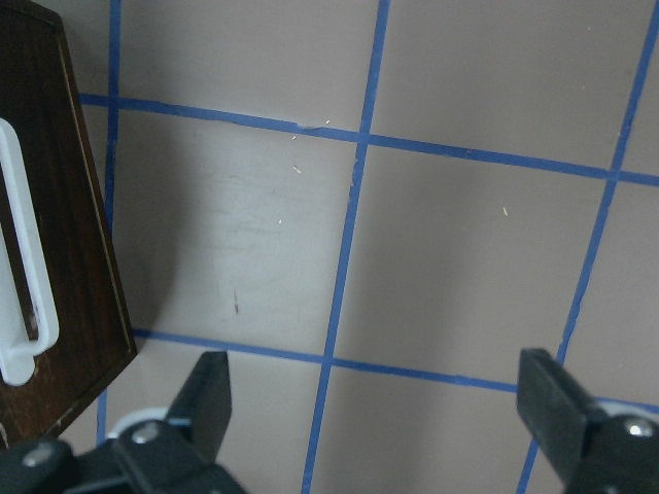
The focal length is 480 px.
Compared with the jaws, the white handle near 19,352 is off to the left.
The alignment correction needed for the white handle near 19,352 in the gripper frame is 23.4 centimeters left and 6.9 centimeters down.
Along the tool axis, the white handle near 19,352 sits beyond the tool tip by 15.4 centimeters.
